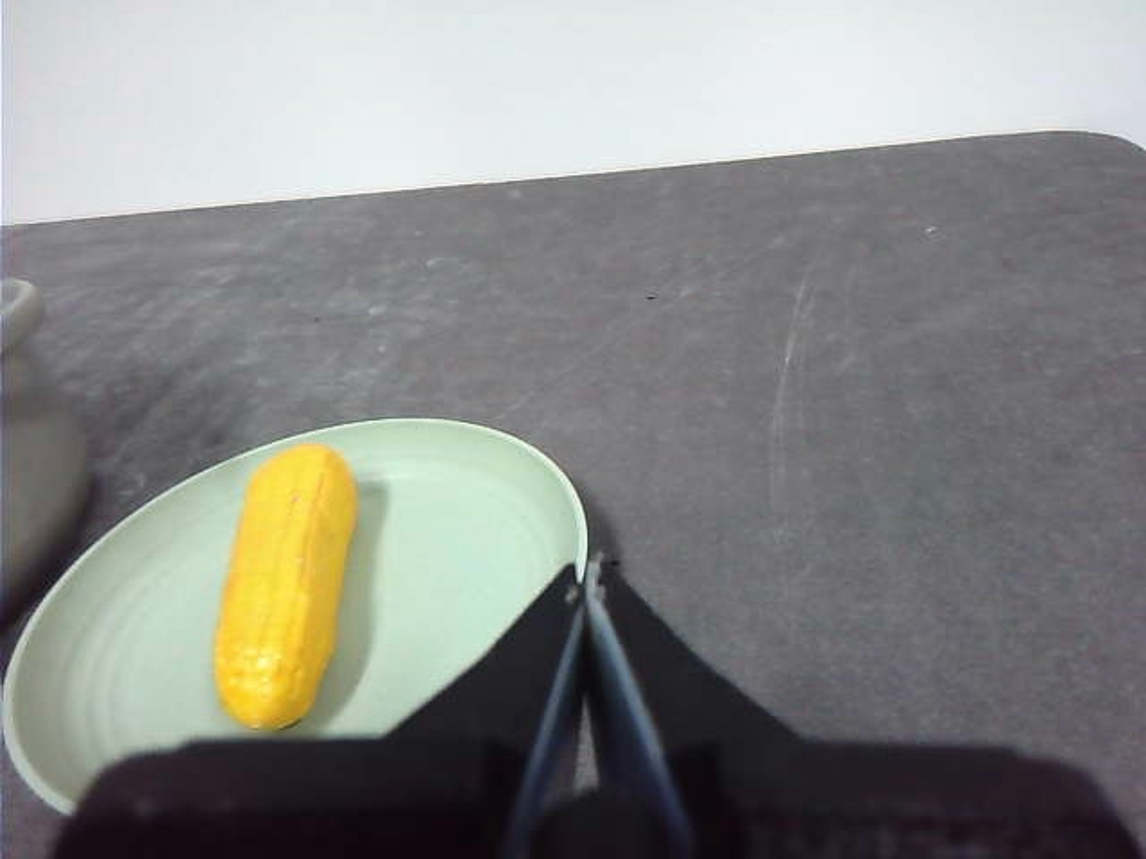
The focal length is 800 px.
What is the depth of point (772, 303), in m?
0.487
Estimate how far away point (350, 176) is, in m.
0.786
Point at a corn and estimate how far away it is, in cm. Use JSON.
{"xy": [276, 630], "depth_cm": 25.5}
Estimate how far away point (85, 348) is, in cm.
55.7
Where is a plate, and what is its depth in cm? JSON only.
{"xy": [471, 519], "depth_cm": 33.7}
